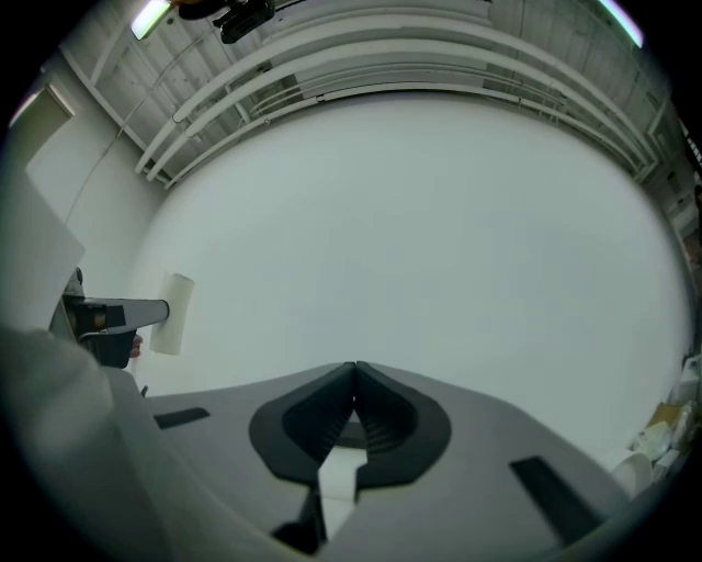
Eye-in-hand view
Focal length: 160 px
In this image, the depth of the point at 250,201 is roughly 0.55m.
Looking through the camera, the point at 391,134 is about 0.53m away.
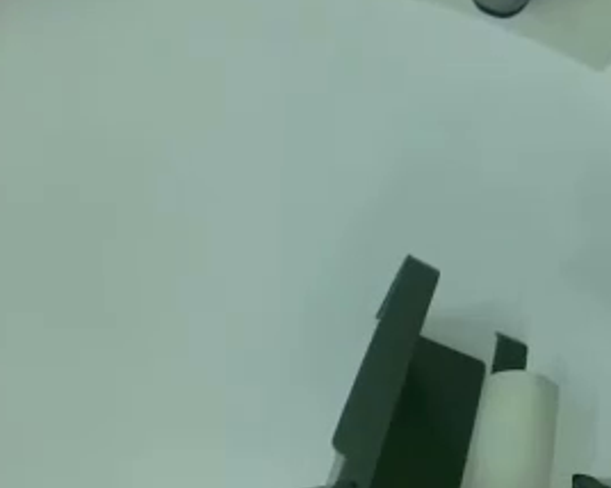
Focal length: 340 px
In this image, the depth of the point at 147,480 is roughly 0.19m.
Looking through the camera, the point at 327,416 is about 0.21m away.
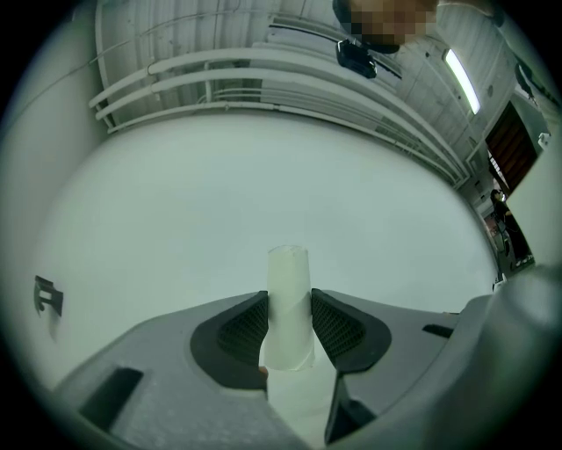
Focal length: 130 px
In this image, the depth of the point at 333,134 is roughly 0.94m.
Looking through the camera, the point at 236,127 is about 0.79m away.
